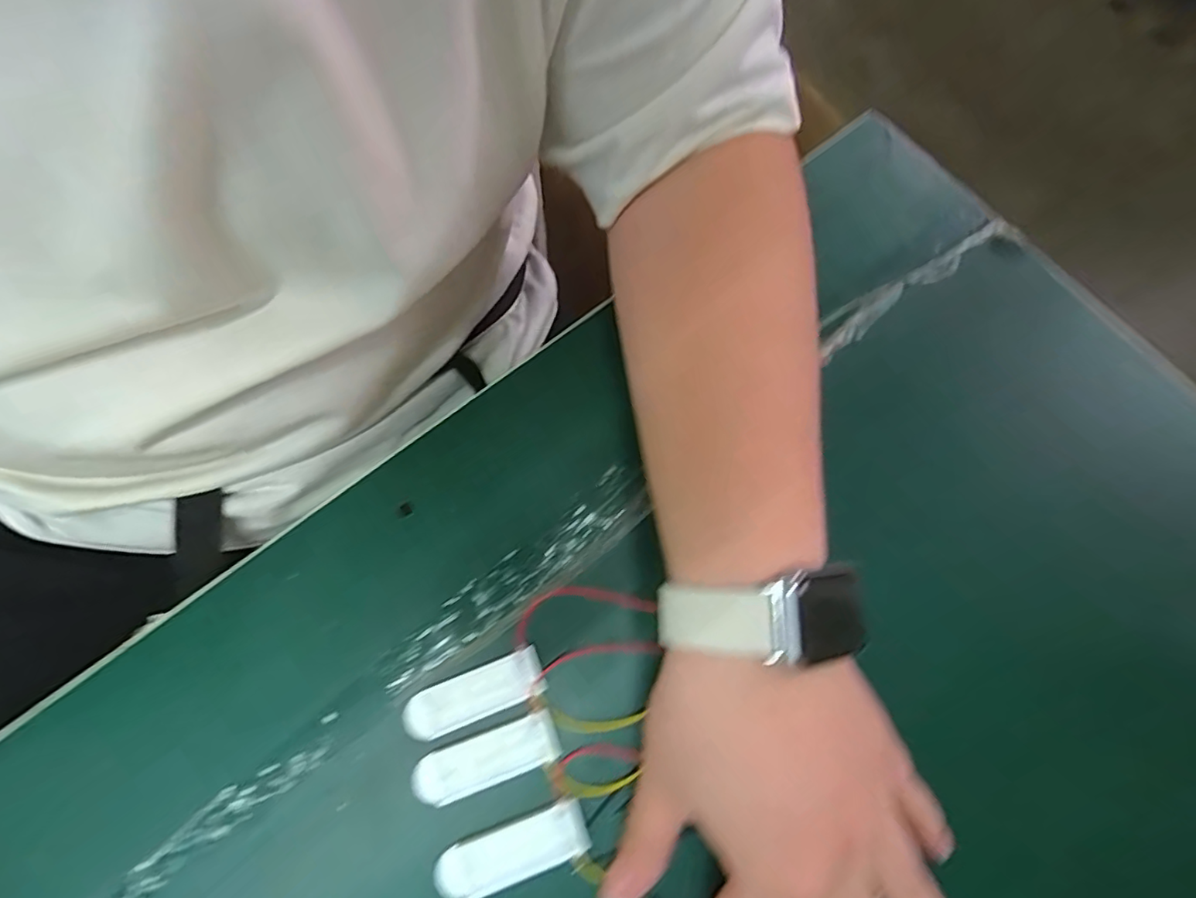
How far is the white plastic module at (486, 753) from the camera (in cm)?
23.7
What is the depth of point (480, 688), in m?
0.243
